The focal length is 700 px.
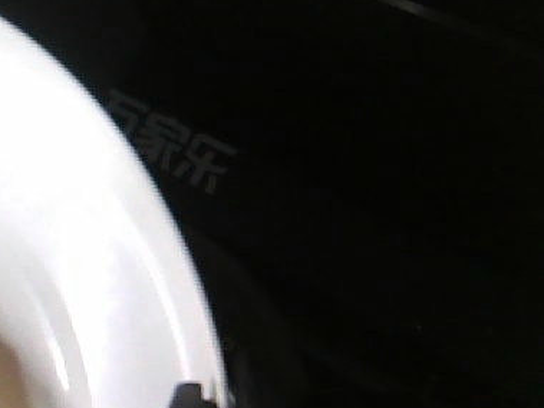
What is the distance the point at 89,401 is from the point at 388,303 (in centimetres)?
8.5

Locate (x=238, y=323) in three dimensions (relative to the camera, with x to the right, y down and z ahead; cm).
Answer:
(-0.9, 3.2, 18.6)

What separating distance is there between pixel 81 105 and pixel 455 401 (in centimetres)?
11.4

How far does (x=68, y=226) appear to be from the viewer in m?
0.133

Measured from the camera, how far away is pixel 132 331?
0.126m

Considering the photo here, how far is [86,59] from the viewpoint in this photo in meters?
0.216

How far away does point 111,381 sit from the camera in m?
0.129

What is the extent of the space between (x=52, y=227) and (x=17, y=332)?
0.074ft

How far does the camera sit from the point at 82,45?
0.218m

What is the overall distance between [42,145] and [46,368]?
0.043 m

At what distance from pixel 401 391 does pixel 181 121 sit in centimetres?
9.6

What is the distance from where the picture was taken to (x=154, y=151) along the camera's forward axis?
0.205 m

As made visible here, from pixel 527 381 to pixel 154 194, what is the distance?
10.7cm

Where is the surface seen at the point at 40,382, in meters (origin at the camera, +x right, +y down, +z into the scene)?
(-0.045, 0.035, 0.135)

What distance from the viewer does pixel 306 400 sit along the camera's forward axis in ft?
0.588

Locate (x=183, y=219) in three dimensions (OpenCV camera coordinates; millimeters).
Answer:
(-25, 4, 197)

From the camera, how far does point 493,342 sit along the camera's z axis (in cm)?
17.9

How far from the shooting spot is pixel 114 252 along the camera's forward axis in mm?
128
